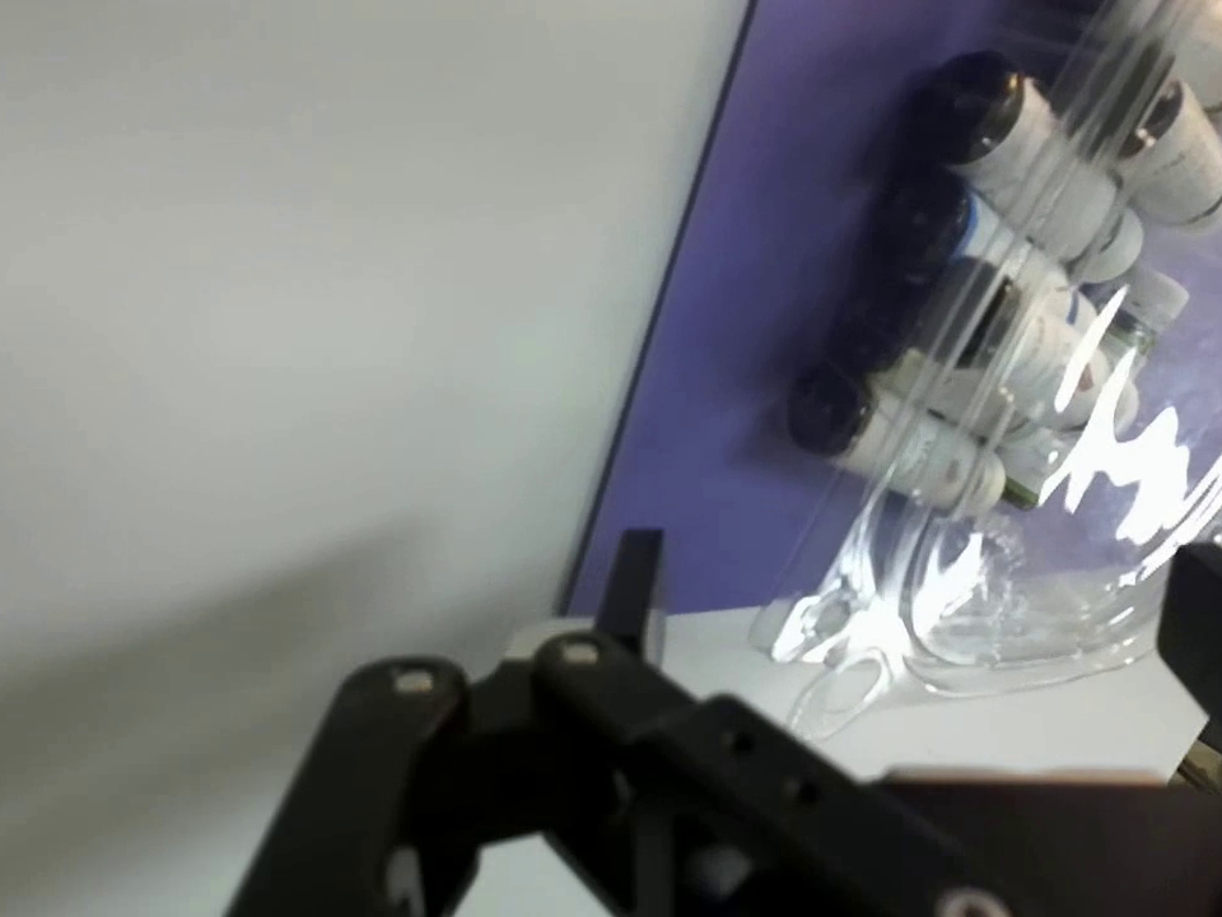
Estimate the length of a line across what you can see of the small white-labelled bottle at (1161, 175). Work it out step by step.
True size ≈ 2.6 cm
Endpoints: (1130, 195), (1220, 139)
Apparent size = √((1220 - 1130)² + (195 - 139)²) = 106 px
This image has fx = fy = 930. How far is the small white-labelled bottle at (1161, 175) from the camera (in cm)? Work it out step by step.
Distance from the camera = focal length × true size / apparent size = 930 × 2.6 / 106 = 22.8 cm
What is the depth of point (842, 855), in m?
0.075
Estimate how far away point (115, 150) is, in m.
0.139
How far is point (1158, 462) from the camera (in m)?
0.349
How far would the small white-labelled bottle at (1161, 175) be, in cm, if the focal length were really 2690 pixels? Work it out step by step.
Distance from the camera = focal length × true size / apparent size = 2690 × 2.6 / 106 = 66.0 cm
